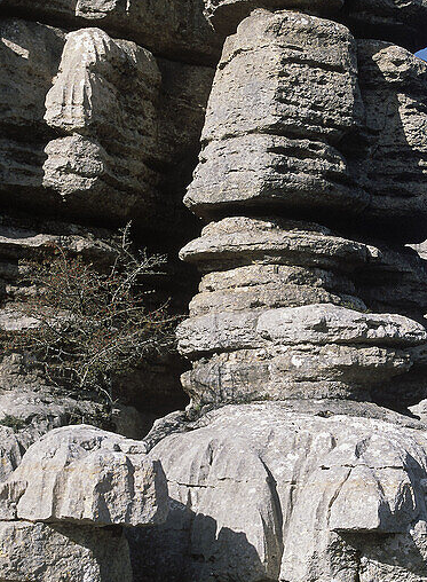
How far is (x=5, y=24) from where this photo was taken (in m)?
25.3

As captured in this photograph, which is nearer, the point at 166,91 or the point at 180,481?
the point at 180,481

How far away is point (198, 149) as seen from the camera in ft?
88.0

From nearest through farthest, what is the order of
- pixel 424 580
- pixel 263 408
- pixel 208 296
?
pixel 424 580 → pixel 263 408 → pixel 208 296

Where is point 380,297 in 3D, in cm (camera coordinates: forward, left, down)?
(2557, -331, 12)

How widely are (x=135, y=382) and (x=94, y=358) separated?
1.73 metres

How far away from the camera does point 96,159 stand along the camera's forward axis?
24.8 m

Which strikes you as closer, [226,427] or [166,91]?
[226,427]

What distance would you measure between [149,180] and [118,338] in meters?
3.94

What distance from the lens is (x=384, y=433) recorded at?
59.0 feet

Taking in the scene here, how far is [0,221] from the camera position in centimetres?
2470

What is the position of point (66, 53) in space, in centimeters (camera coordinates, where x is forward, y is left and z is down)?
(2540, 283, -460)

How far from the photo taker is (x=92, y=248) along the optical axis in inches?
989

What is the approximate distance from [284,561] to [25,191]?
35.5ft

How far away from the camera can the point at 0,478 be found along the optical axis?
20.1 metres

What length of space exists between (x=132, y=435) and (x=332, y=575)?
27.9 ft

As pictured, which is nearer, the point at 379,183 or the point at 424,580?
the point at 424,580

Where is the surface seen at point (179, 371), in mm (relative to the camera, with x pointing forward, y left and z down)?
(26002, 682, 1614)

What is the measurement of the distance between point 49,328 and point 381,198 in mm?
7012

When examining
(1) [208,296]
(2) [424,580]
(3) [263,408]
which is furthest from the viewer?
(1) [208,296]

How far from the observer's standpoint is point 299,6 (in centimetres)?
2417

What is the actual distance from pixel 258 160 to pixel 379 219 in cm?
396

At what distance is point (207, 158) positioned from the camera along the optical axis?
23.7 meters
